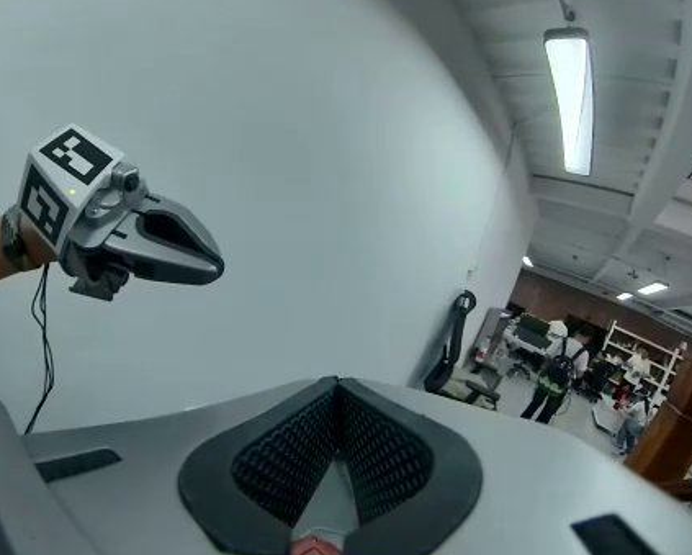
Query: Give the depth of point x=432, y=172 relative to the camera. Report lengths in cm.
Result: 107.6 centimeters from the camera.
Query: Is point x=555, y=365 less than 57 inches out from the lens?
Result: no
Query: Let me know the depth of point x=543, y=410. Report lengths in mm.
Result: About 2220 millimeters from the camera.
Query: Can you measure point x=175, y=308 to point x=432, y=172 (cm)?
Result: Just about 116.7 centimeters.
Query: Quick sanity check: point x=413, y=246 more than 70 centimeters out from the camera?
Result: yes
